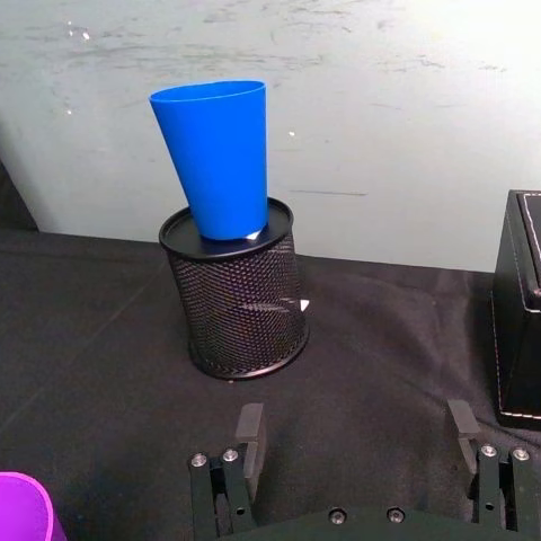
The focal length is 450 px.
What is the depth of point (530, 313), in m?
0.211
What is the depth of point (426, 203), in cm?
64.9
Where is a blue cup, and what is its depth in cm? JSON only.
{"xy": [212, 123], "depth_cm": 22.2}
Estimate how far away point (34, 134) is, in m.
0.803
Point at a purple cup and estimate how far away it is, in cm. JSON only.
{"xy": [6, 504], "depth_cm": 16.5}
